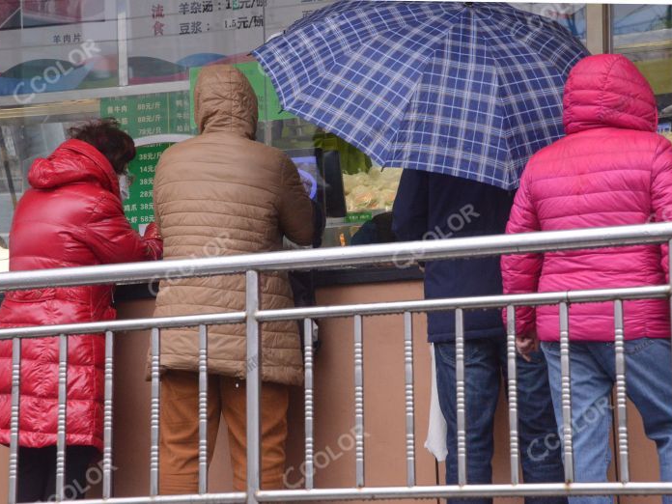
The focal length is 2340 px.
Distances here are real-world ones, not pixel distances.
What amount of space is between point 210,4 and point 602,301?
24.3 feet

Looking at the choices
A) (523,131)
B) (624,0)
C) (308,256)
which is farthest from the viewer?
(624,0)

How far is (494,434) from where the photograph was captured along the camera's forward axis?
11.4 m

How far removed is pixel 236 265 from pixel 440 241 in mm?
800

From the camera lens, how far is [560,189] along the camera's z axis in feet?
30.6

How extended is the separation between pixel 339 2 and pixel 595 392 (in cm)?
288

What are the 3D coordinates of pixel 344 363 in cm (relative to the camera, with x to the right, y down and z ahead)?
(4, 56, 1180)

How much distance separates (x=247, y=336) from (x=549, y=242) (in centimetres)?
121

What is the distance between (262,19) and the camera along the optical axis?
48.6ft

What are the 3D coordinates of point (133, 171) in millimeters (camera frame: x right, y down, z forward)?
(-1254, -500, 14512)

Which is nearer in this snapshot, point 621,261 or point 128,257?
point 621,261

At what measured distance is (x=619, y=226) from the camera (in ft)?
26.2

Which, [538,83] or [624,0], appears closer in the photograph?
[538,83]

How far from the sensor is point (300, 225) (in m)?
10.9

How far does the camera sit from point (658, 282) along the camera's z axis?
9.09m

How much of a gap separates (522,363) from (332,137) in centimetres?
375

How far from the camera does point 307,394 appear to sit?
837cm

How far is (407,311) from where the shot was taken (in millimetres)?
8206

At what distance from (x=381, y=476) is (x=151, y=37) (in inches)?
177

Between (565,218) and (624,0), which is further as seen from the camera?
(624,0)

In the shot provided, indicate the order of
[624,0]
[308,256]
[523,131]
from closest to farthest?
[308,256] < [523,131] < [624,0]

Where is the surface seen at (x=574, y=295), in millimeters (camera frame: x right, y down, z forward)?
(813, 150, 7996)

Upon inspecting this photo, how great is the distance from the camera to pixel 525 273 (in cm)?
953
